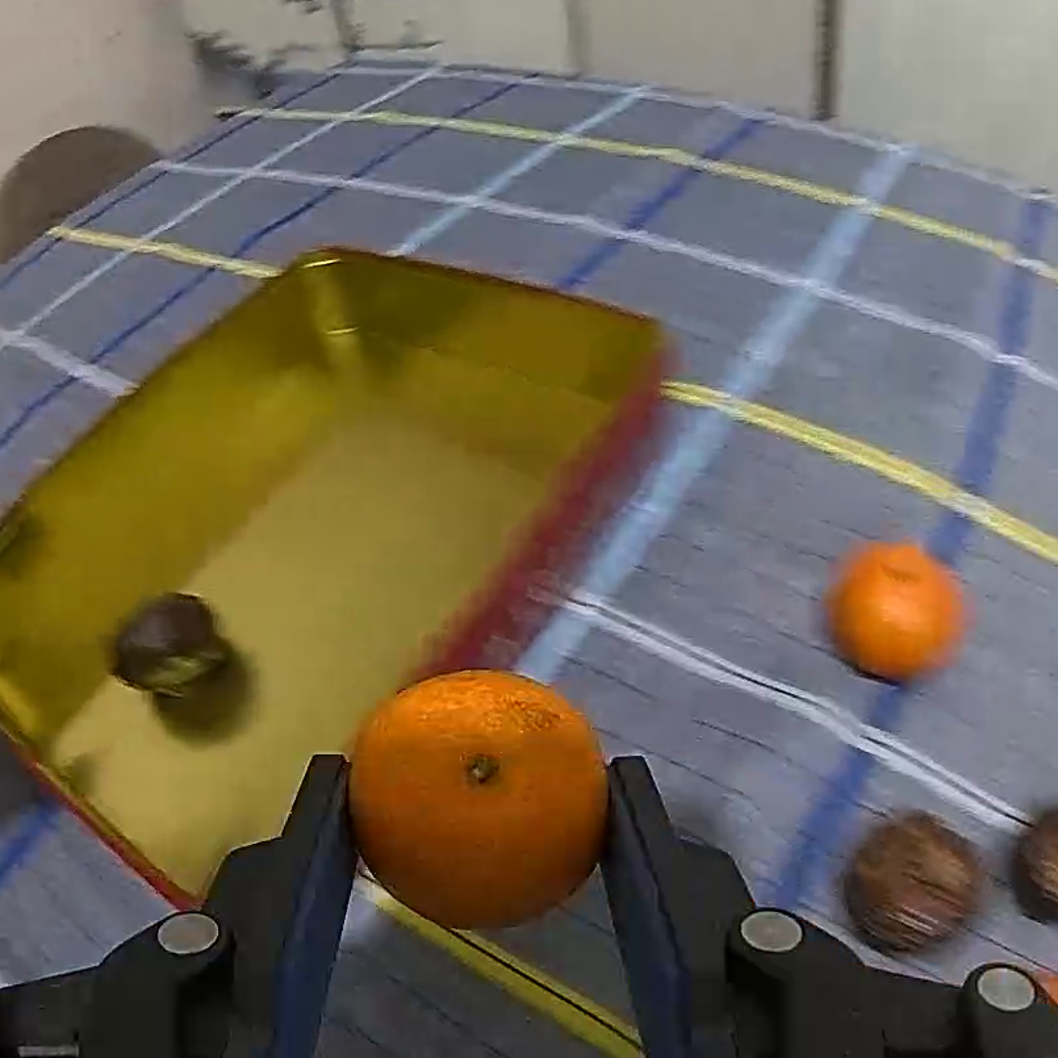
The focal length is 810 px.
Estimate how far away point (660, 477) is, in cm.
28.9
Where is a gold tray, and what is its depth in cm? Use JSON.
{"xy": [375, 465], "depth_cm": 31.4}
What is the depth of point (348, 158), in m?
0.523
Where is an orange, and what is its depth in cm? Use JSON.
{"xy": [477, 773], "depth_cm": 10.2}
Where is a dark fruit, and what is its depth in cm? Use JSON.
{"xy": [915, 881], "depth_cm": 16.6}
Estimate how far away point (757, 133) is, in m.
0.474
